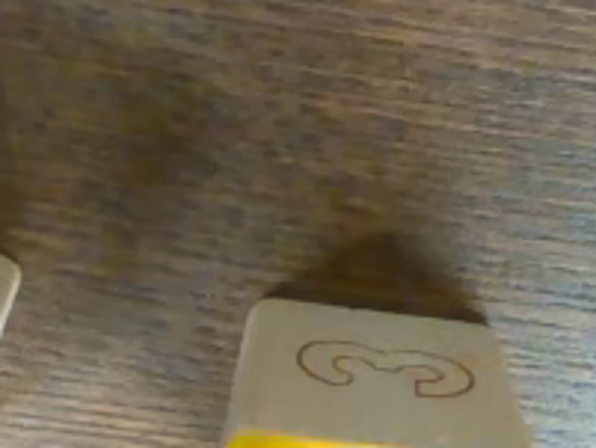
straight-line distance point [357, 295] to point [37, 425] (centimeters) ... 4.5
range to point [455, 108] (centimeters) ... 10.7
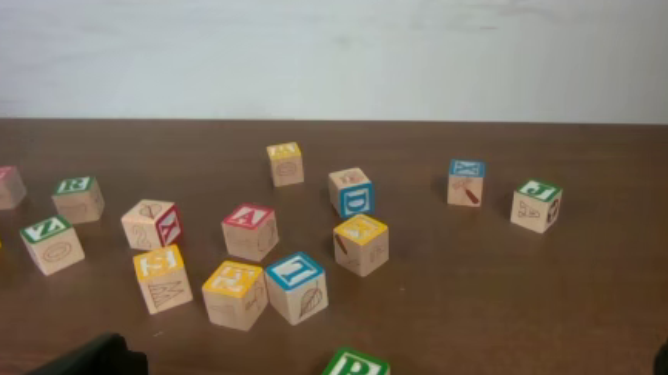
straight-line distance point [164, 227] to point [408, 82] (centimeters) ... 33.2
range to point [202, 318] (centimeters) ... 35.0
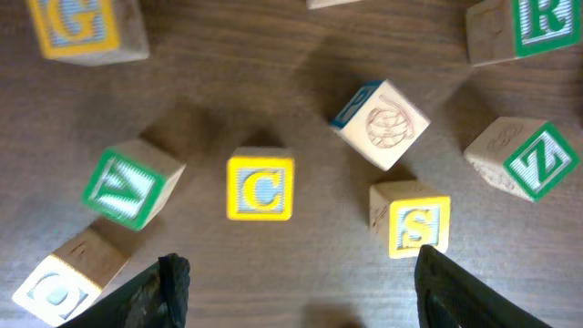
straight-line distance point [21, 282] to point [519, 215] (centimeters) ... 30.4
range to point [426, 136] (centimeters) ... 17.1
